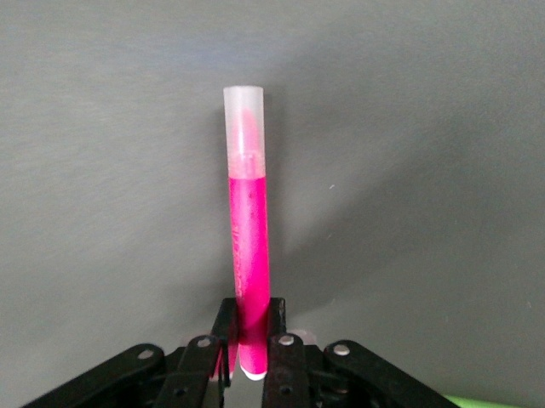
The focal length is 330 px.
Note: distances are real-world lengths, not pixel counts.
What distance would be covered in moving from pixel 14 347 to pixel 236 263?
132 millimetres

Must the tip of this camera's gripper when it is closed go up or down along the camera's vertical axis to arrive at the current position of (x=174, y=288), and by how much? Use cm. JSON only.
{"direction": "up", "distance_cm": 2.1}

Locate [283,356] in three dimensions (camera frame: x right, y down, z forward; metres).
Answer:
(0.003, 0.049, 0.109)

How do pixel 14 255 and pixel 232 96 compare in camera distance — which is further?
pixel 14 255

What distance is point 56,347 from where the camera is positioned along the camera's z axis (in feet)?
0.566

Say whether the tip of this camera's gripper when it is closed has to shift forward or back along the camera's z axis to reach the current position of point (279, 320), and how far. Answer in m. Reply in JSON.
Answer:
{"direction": "back", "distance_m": 0.025}

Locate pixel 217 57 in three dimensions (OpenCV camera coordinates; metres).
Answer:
(-0.025, -0.065, 0.141)

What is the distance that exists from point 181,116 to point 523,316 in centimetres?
21.7

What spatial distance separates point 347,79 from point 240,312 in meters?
0.115

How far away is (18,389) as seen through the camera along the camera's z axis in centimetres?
17.8

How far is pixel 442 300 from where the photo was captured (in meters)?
0.183

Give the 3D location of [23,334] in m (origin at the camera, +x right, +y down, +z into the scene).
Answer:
(-0.130, 0.066, 0.169)

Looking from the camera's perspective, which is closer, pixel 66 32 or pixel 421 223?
pixel 66 32

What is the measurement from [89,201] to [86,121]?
3.6 cm

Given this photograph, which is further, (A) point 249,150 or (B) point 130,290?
(B) point 130,290

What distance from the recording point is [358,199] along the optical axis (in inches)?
6.42

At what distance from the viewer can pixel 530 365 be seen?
200 mm

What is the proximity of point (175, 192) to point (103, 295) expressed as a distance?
0.067m

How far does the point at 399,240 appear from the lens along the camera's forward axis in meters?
0.171

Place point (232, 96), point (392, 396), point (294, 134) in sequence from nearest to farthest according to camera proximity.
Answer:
point (392, 396) < point (232, 96) < point (294, 134)

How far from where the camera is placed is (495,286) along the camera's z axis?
0.183 meters

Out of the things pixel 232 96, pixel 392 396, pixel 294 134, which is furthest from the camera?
pixel 294 134

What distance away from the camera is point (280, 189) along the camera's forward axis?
0.159 meters

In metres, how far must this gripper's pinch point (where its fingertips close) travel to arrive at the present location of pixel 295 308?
0.026

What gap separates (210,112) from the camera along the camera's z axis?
0.482ft

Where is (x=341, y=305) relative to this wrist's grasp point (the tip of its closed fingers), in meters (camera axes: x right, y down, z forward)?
(0.047, -0.009, 0.014)

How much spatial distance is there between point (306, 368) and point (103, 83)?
137 mm
